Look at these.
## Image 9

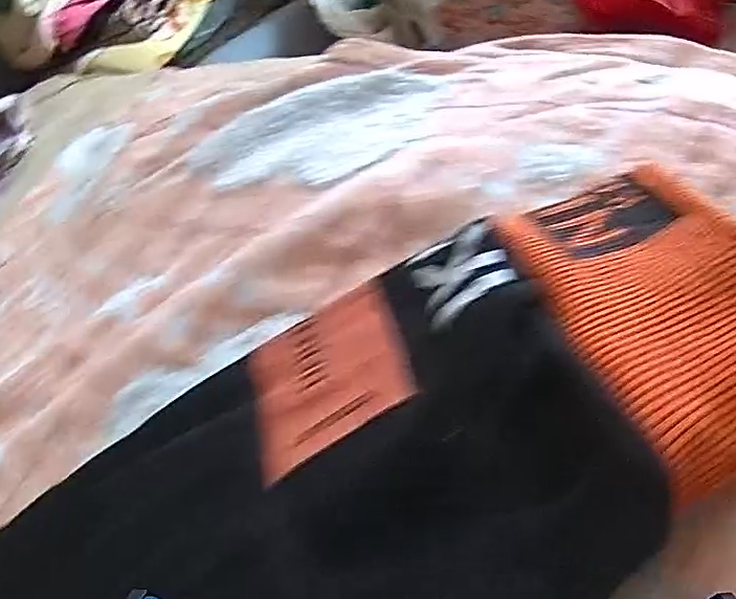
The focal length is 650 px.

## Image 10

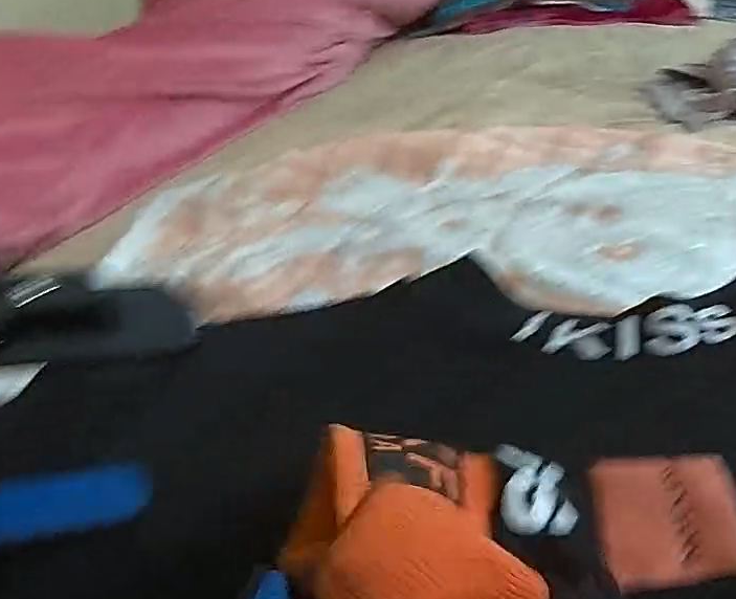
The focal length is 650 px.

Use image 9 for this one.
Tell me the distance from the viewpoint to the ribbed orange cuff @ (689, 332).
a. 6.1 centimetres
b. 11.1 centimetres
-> b.
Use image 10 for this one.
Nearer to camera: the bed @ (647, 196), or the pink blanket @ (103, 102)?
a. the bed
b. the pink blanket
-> a.
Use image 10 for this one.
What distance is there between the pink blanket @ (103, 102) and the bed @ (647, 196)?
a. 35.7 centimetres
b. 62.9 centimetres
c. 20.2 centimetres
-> b.
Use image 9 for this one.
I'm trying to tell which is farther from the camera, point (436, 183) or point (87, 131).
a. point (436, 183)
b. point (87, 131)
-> b.
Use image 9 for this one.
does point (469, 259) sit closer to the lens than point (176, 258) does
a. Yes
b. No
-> a.
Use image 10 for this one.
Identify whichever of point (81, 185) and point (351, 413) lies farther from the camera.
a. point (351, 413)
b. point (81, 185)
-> b.
